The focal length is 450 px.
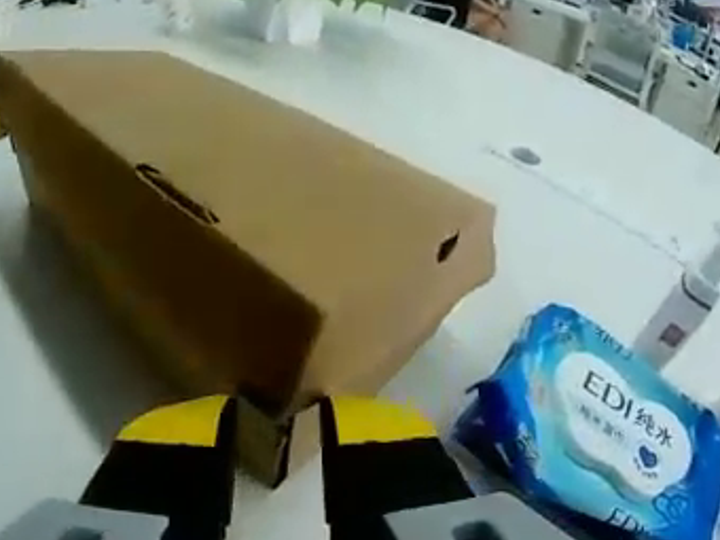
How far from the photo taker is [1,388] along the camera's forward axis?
17.8 centimetres

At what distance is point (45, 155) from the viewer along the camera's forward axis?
16.8 cm

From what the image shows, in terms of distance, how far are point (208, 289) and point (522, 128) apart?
0.556m

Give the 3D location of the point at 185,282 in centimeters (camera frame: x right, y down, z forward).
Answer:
(-5.1, 0.5, 12.5)

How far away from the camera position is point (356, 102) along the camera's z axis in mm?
523

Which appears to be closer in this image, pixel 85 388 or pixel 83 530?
pixel 83 530

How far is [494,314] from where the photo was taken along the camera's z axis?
300 millimetres

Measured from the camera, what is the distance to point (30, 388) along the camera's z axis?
18.6 cm

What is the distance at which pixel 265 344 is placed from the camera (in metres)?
0.112

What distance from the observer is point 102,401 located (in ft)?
0.642

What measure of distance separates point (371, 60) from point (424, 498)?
2.322ft

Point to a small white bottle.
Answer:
[682, 295]

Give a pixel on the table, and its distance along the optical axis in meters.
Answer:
(526, 104), 0.650 meters

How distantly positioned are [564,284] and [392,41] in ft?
2.179

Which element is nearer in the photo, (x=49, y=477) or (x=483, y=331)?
(x=49, y=477)

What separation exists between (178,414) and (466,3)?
2.982m

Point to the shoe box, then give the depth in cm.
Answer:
(229, 221), 11.7 cm

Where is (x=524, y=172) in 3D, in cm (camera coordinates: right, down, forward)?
(18.5, -10.1, 46.5)

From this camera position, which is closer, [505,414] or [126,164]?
[126,164]

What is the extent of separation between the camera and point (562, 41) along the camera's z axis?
8.463ft
